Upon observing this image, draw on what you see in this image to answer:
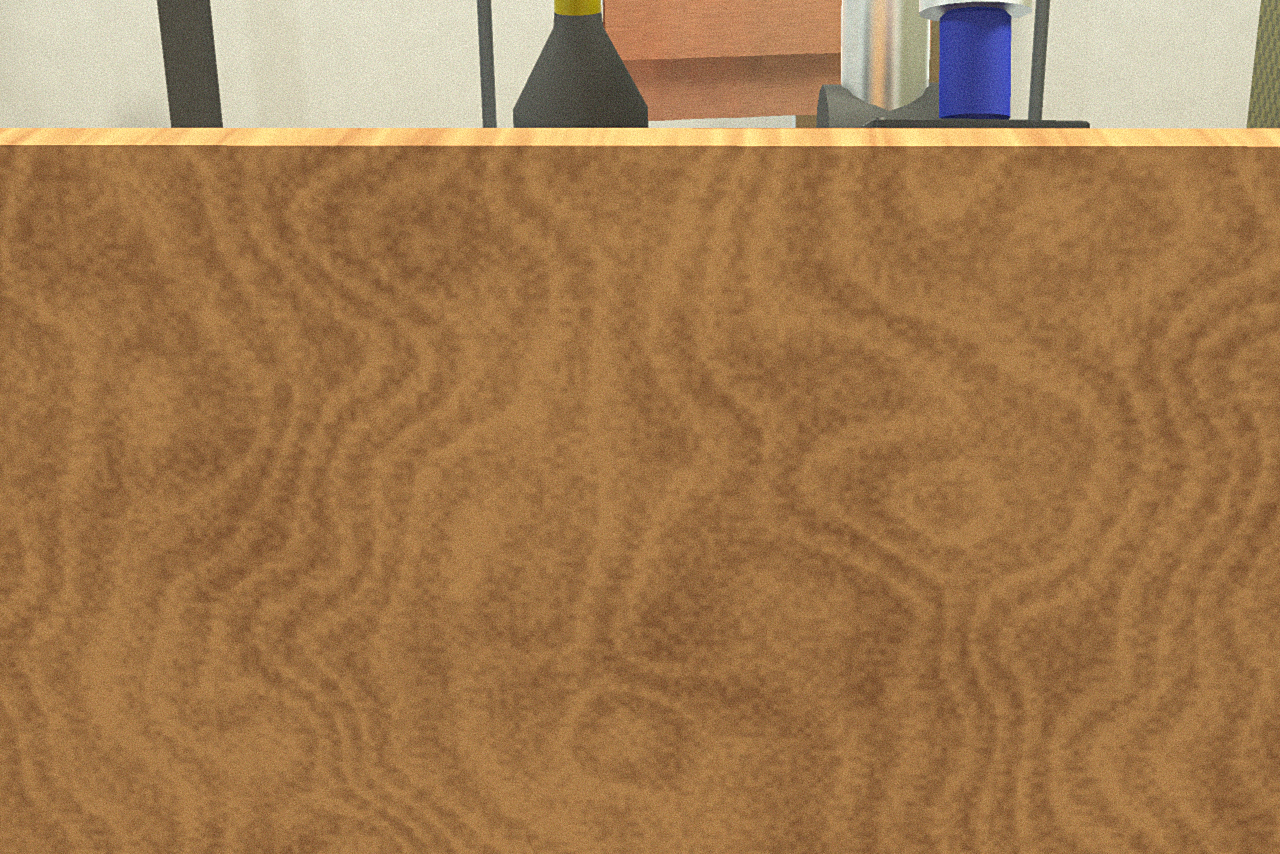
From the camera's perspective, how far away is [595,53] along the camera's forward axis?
1160mm

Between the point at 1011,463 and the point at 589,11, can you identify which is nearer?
the point at 1011,463

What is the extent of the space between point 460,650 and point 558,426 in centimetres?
8.1

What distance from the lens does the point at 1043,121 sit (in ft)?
3.375

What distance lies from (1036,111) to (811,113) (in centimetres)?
20.4

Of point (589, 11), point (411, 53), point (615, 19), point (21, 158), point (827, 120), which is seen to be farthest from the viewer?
point (411, 53)

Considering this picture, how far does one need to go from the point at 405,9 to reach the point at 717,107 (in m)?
2.581

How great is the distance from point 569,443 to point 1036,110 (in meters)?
1.227

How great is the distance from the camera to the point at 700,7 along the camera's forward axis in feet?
5.206

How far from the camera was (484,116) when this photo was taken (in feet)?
5.277

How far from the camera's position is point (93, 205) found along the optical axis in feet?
1.671

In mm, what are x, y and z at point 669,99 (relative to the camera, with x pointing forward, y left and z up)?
(1637, -26, 292)

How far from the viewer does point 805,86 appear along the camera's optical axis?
1647 millimetres

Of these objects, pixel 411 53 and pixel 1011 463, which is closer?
pixel 1011 463

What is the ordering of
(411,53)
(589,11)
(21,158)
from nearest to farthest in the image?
1. (21,158)
2. (589,11)
3. (411,53)

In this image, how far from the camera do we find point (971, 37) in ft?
3.359

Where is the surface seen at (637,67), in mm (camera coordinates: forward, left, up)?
(1623, 2, 318)

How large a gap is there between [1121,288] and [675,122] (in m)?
3.768

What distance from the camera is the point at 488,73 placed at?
5.225ft

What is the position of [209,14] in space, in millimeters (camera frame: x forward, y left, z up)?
(3219, 754, 723)

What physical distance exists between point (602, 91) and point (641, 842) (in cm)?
67.3

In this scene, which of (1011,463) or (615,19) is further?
(615,19)

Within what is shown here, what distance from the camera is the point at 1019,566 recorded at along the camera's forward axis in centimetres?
53.5
